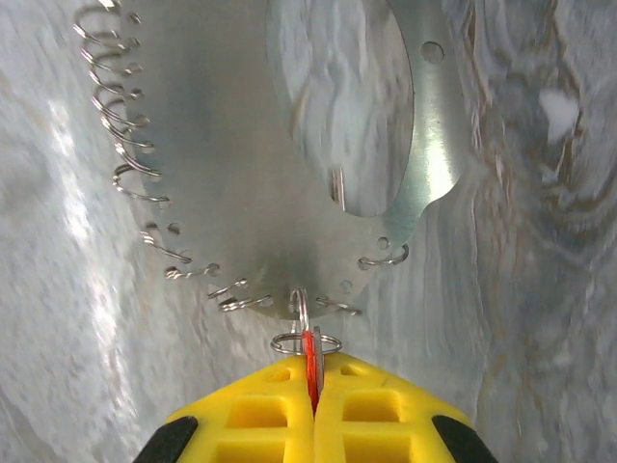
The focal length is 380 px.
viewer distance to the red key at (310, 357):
0.084m
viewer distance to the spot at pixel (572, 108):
0.161m
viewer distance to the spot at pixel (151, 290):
0.136m
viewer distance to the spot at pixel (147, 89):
0.136m
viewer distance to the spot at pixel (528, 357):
0.155m
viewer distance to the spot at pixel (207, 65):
0.138m
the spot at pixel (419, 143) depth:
0.152m
